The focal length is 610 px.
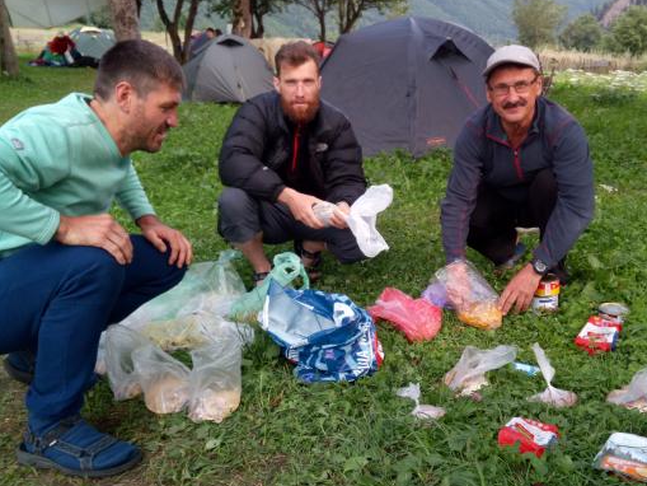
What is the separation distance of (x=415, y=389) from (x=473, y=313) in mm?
758

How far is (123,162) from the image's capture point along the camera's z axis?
8.07 feet

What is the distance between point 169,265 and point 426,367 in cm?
124

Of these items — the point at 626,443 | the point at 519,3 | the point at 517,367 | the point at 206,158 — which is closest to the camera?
the point at 626,443

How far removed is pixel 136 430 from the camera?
246cm

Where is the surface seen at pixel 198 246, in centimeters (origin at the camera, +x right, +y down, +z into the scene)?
(-88, 2, 438)

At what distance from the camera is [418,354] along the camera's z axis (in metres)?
2.89

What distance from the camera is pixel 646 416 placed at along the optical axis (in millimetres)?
2225

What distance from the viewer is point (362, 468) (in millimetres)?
2128

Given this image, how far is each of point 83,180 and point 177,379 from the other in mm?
903

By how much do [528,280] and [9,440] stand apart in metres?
2.46

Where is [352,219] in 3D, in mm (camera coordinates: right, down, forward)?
(147, -118, 3051)

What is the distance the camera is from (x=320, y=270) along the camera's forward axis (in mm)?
3920

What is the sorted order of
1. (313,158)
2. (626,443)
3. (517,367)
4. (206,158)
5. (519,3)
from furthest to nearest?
(519,3), (206,158), (313,158), (517,367), (626,443)

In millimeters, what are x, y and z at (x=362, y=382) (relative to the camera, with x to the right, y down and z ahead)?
(169, 594, 2603)

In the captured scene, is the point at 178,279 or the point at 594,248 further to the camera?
the point at 594,248

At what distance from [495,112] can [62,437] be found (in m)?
2.53

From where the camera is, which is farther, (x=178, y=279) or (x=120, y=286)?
(x=178, y=279)

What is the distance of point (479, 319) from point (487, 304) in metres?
0.11

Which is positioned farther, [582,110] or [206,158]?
[582,110]

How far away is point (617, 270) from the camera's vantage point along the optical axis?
361 centimetres

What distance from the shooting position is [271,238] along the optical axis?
3.68 meters

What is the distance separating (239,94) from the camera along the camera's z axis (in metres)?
12.6
